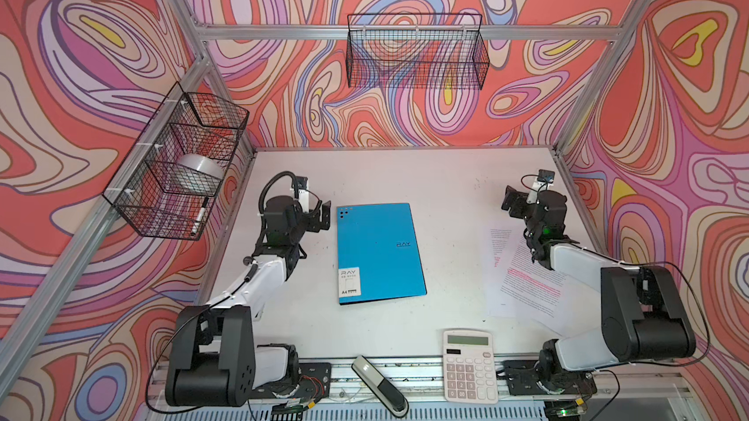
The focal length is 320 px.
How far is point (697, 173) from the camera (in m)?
0.711
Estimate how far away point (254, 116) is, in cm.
115.8
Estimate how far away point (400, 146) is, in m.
1.275
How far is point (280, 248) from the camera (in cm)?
66.7
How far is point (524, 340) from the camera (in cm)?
81.2
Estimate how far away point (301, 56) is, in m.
1.001
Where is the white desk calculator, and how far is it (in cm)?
(470, 372), 74.1 cm
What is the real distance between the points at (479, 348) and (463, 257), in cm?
24.5
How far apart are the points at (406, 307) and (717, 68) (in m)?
0.876
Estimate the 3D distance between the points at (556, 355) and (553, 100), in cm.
83.2
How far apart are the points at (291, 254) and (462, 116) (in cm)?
80.0
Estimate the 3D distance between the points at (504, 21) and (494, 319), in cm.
82.9
